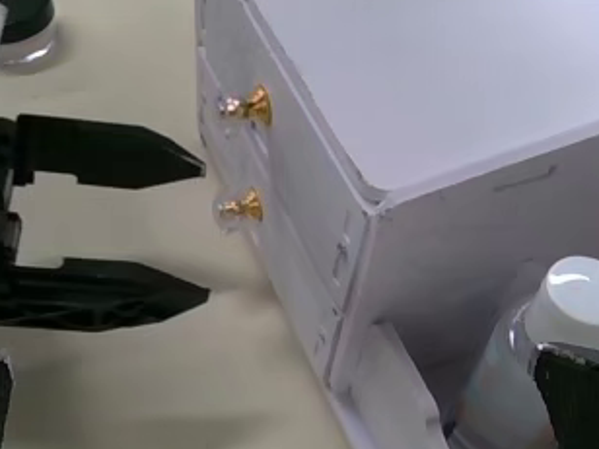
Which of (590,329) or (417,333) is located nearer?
(590,329)

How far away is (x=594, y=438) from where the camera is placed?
0.306 feet

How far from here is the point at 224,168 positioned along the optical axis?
0.343 m

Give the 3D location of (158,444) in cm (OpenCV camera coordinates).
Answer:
(-5.3, 8.3, 27.9)

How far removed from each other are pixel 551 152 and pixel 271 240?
4.61 inches

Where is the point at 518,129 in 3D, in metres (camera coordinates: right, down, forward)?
(0.061, -0.026, 0.229)

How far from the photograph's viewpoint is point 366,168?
214mm

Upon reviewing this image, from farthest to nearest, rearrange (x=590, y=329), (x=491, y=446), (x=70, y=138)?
1. (x=70, y=138)
2. (x=491, y=446)
3. (x=590, y=329)

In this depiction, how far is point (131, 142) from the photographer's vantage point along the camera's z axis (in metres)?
0.286

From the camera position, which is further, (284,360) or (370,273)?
(284,360)

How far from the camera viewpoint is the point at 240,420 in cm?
28.8

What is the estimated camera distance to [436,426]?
232 millimetres

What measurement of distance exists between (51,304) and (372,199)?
113 mm

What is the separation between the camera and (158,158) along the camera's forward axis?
0.959 ft

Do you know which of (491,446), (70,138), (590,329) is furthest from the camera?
(70,138)

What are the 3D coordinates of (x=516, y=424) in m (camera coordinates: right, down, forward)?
(0.064, 0.059, 0.228)

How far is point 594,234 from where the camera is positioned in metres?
0.264

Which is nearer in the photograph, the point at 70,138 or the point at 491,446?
the point at 491,446

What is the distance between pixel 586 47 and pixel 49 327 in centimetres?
19.7

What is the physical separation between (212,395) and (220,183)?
4.15 inches

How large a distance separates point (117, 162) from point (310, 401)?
119 mm

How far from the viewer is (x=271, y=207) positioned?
289 millimetres

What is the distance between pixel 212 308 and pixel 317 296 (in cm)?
6.9
